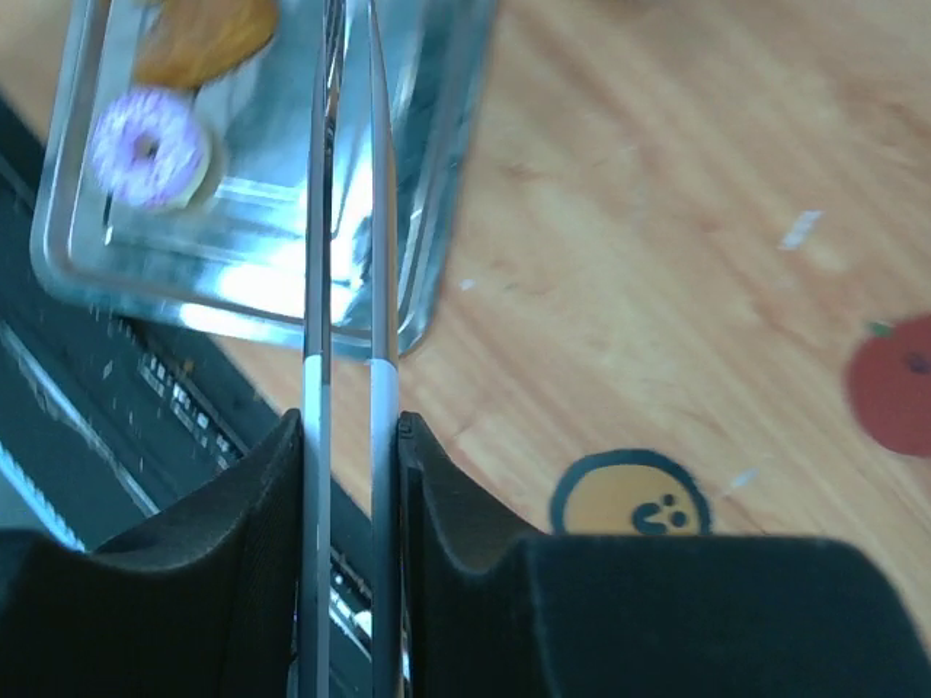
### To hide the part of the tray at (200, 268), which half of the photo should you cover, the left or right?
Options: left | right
left

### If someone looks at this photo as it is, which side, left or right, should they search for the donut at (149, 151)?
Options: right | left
left

